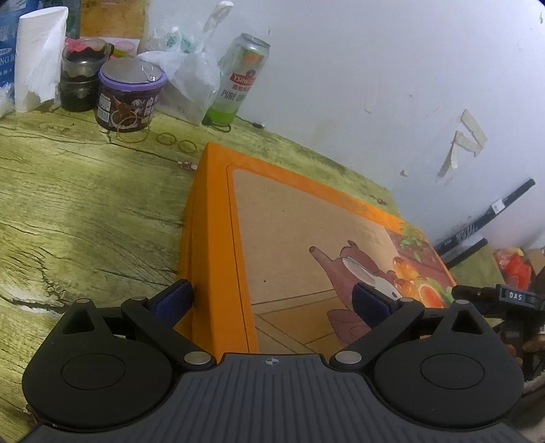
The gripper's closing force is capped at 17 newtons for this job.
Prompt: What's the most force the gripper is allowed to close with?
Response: The gripper may close with at most 17 newtons.

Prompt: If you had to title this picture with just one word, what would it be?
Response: Tabletop

Prompt: does the green beer can located at (x=240, y=78) sit closer to the lens than the dark jar located at (x=83, y=73) does
Answer yes or no.
Response: no

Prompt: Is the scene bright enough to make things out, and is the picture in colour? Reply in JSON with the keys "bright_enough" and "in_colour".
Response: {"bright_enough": true, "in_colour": true}

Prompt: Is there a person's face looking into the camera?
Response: No, there is no face looking into the camera.

